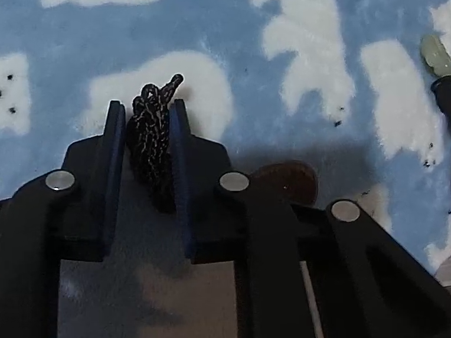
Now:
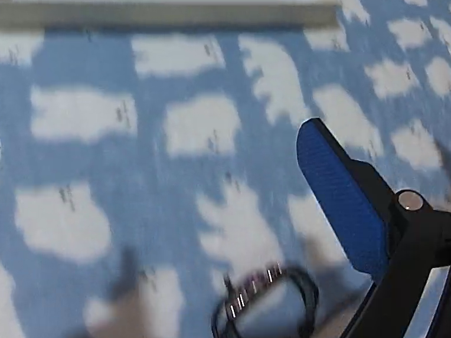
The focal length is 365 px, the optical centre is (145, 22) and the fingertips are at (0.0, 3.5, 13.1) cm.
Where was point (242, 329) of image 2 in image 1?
out of view
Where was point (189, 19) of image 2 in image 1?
out of view
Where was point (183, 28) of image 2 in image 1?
out of view
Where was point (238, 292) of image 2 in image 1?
out of view
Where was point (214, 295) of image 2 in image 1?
out of view
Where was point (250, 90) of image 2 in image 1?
[257, 41]
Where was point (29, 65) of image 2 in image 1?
out of view
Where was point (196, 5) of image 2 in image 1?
out of view
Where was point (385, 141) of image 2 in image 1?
[446, 142]
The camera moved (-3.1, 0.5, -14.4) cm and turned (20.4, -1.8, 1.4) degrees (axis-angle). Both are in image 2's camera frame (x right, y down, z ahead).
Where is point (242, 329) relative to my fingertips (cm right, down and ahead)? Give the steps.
In image 1: out of view, so can't triangulate
Depth ≈ 15.1 cm
Right of the camera ≈ 5.7 cm
Down from the camera ≈ 18.0 cm
Offset = (right, down, depth) - fingertips = (5.7, 18.0, 15.1) - (0.0, 3.5, 13.1) = (5.7, 14.5, 2.0) cm
Between the fingers? no
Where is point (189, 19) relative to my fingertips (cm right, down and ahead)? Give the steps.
In image 1: out of view, so can't triangulate
Depth ≈ 31.3 cm
Right of the camera = (x - centre x) × depth / focal length = (189 - 145) × 31.3 / 365 = 3.8 cm
Down from the camera = (y - centre y) × depth / focal length = (19 - 22) × 31.3 / 365 = -0.3 cm
Offset = (right, down, depth) - fingertips = (3.8, -0.3, 31.3) - (0.0, 3.5, 13.1) = (3.8, -3.8, 18.2) cm
Between the fingers? no
